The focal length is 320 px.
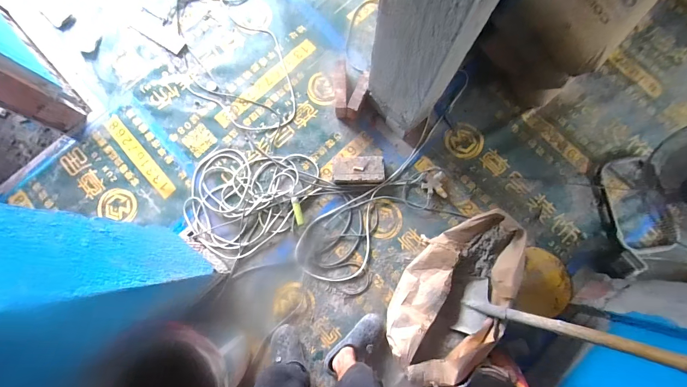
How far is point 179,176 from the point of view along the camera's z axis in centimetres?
136.6

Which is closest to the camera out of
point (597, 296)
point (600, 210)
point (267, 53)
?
point (597, 296)

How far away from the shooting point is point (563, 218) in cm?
128.8

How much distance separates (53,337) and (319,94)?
1.310 m

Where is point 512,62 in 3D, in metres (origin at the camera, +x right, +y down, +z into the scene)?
(0.632, -0.489, 1.207)

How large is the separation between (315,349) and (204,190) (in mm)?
783

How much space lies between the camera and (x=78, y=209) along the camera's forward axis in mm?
1363

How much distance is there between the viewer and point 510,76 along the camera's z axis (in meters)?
1.244

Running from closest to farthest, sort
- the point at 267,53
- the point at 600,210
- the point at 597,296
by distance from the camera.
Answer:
1. the point at 597,296
2. the point at 600,210
3. the point at 267,53

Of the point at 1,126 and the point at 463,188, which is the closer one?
the point at 463,188

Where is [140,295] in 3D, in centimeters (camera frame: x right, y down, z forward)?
(-77.9, 39.2, 123.7)

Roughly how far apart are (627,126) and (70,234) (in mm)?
1832

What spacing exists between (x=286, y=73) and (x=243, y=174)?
494 millimetres

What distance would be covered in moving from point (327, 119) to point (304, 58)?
0.318m

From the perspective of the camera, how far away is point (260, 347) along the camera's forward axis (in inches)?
49.55

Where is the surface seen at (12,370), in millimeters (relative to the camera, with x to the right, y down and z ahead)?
(-1031, 552, 1007)

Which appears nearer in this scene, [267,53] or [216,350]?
[216,350]

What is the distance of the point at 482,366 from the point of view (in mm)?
1018

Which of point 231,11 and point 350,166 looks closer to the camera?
point 350,166

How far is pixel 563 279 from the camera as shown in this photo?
1.274 m

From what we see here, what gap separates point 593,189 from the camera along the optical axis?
1.276 m

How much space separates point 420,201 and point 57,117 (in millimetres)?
1540

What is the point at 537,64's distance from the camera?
113.4 cm
